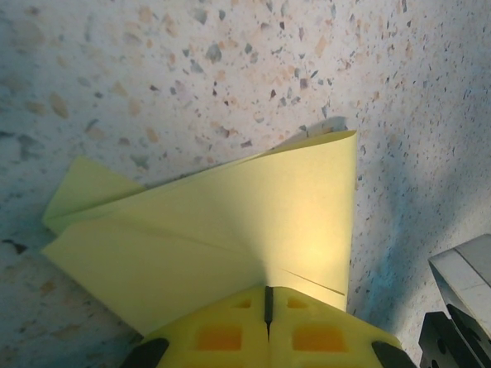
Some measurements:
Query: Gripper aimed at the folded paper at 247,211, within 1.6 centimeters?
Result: no
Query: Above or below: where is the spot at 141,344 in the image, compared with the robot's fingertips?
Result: below
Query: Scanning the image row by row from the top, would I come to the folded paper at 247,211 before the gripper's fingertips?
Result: yes
